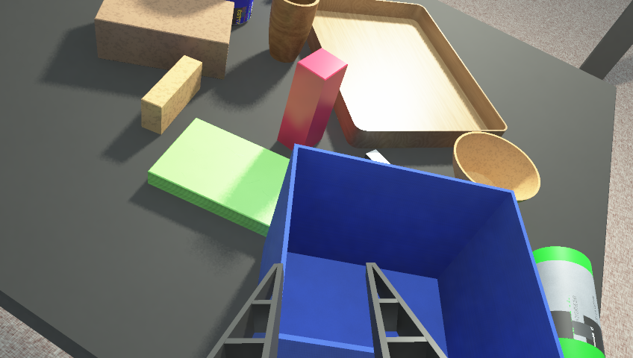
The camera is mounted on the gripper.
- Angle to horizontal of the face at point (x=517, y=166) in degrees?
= 63
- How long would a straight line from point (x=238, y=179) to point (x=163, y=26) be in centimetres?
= 18.8
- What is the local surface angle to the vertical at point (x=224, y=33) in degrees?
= 90
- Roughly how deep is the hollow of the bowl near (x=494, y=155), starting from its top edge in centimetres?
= 3.7
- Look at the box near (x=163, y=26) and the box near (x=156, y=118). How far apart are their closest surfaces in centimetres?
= 1.5
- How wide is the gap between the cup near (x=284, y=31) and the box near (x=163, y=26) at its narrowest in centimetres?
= 4.1
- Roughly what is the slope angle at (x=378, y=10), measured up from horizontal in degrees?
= 90
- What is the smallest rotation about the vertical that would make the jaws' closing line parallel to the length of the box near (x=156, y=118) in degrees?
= 73
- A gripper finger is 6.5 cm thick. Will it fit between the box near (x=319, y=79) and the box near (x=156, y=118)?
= yes
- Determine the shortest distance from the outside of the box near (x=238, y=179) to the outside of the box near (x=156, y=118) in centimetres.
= 2.2
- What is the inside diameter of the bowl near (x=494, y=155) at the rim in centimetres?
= 8.6
